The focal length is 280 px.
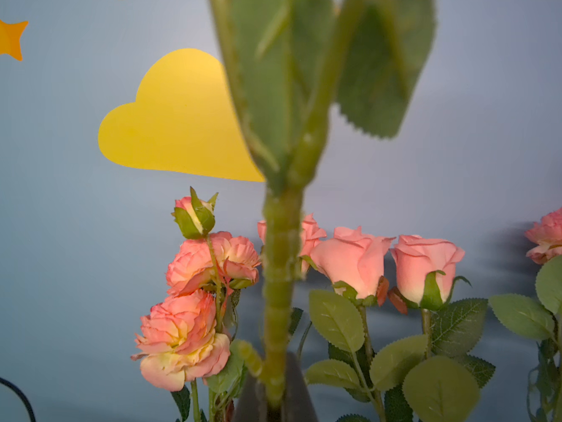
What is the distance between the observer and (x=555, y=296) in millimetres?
226

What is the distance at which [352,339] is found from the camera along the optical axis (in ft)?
0.719

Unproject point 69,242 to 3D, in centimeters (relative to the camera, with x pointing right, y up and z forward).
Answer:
(-27.8, -3.9, 35.7)

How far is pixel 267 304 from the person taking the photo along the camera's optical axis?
7.4cm

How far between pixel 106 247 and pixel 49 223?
83 millimetres

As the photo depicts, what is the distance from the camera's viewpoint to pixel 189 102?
13.00 inches

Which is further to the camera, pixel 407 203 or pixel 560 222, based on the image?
pixel 407 203

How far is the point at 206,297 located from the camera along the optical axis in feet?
0.693

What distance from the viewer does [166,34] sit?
32.5 centimetres

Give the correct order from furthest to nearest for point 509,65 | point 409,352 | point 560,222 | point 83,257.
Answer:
point 83,257, point 509,65, point 560,222, point 409,352

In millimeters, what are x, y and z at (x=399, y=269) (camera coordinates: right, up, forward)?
(102, -47, 252)

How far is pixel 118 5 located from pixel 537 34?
45.3 centimetres

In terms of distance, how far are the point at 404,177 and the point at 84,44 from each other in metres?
0.403

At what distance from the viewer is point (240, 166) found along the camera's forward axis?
0.332 meters

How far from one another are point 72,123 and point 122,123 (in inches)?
2.67

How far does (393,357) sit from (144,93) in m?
0.359

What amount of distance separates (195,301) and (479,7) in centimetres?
38.1

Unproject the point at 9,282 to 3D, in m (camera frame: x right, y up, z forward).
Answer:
(-0.375, -0.092, 0.369)

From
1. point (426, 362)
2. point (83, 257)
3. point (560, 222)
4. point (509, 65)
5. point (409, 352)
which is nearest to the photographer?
point (426, 362)

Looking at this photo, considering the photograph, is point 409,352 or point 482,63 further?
point 482,63

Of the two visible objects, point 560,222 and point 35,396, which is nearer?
point 560,222

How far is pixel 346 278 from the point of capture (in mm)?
229

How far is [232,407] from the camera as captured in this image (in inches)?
8.23
